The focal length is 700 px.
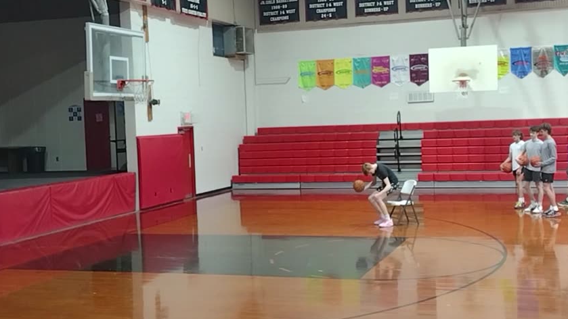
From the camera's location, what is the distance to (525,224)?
11927mm

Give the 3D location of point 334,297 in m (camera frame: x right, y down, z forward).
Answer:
(0.53, 1.47, 7.47)

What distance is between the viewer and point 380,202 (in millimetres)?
11945

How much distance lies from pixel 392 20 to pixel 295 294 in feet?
48.6

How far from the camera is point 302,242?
10976mm

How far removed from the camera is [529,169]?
507 inches

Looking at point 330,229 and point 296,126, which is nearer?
point 330,229

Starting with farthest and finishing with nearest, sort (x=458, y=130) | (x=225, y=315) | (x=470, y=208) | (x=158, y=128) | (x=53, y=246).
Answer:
1. (x=458, y=130)
2. (x=158, y=128)
3. (x=470, y=208)
4. (x=53, y=246)
5. (x=225, y=315)

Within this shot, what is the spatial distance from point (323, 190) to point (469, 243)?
9.18 metres

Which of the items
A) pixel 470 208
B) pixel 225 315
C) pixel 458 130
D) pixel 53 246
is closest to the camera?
pixel 225 315

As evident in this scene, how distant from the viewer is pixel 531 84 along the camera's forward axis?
19991 millimetres

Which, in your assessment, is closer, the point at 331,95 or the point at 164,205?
the point at 164,205

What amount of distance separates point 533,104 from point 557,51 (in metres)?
1.61

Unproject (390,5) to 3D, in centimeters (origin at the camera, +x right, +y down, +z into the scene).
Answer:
(319, -461, 2087)

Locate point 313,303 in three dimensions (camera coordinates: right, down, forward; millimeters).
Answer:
(301, 1488, 7266)

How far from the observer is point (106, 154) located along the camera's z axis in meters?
20.8

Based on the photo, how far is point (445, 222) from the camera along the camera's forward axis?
12.5 metres

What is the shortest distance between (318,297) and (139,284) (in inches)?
91.1

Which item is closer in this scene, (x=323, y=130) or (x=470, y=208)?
(x=470, y=208)

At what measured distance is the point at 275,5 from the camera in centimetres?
2181

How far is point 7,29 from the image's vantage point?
20840 mm

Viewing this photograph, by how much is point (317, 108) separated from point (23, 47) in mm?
8978

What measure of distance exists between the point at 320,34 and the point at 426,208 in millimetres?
8802
